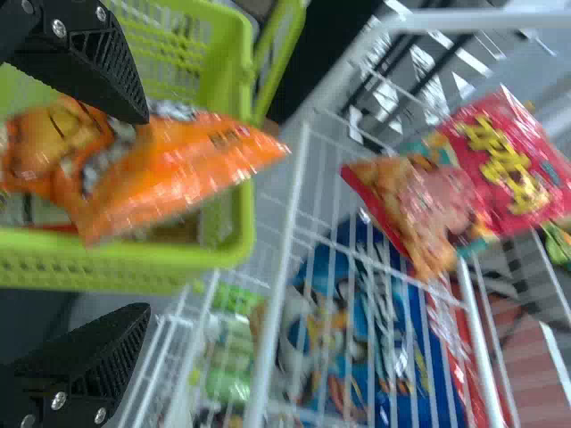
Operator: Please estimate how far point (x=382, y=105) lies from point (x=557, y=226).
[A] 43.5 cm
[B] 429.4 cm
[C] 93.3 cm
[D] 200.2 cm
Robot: [D]
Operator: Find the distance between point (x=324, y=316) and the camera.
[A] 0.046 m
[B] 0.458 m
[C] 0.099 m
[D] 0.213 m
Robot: [B]
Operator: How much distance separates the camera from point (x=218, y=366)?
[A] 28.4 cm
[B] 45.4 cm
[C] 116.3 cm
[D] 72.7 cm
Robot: [D]
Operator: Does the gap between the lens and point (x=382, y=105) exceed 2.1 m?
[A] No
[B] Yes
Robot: [B]
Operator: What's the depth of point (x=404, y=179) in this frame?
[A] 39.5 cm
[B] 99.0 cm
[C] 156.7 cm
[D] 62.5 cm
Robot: [A]
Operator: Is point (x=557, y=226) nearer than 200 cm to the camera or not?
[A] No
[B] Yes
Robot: [B]
